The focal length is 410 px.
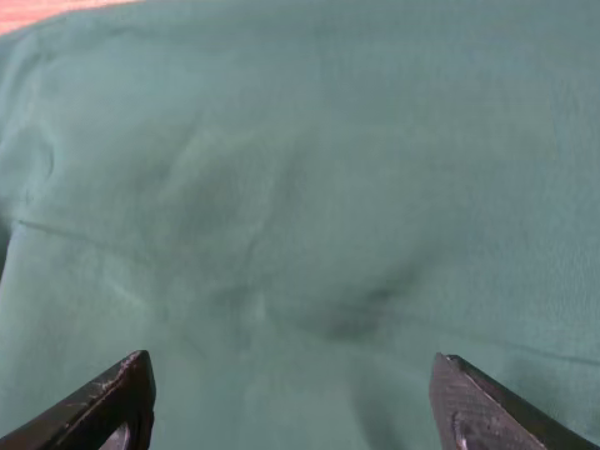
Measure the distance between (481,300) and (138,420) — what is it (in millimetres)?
110

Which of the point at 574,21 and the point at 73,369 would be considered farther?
the point at 73,369

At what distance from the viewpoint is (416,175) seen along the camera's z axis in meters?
0.153

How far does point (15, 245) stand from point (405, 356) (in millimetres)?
232

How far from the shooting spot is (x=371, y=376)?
0.148 m

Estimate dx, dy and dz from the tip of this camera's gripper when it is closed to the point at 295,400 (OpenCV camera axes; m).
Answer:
(-0.002, 0.034, 0.063)

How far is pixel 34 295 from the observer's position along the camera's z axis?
8.79 inches

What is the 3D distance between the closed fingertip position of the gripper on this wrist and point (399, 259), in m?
0.070

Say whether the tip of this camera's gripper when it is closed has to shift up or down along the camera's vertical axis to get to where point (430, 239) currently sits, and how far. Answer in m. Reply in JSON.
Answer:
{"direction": "up", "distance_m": 0.029}

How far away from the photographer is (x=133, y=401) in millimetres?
82

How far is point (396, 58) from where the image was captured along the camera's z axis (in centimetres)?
16.3

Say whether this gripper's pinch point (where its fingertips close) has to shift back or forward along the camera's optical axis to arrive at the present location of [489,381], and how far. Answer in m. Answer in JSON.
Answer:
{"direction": "back", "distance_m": 0.019}

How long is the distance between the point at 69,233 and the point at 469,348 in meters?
0.210

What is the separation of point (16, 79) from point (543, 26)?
1.013 feet

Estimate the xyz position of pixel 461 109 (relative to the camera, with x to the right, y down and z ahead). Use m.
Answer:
(0.060, -0.043, 0.149)

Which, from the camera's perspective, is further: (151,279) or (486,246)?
(151,279)

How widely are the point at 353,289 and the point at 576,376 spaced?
0.248 feet

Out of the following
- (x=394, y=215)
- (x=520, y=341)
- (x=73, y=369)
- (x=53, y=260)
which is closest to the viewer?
(x=520, y=341)

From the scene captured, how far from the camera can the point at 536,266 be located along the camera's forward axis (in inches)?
5.19

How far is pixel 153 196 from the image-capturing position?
20.5 centimetres

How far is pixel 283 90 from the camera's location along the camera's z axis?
0.601 feet

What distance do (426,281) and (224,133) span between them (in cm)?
11.4

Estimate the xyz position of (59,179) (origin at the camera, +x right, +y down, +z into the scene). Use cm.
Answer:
(-14.1, -2.7, 23.8)

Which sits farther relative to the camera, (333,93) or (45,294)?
(45,294)

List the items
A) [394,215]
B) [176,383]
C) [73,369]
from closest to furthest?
[394,215] → [176,383] → [73,369]

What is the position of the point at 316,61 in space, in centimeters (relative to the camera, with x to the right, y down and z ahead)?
(0.7, -7.2, 17.8)

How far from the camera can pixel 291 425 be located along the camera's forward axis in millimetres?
157
